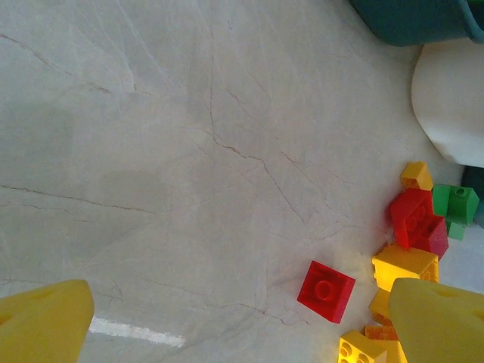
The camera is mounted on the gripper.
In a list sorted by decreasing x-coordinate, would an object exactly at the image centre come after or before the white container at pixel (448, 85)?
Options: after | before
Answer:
after
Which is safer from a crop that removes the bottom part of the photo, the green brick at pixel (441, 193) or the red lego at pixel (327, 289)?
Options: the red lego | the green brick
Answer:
the green brick
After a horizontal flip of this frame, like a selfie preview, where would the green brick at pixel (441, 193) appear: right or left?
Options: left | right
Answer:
left
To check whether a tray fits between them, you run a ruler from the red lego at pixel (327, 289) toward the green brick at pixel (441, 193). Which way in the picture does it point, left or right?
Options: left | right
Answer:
right
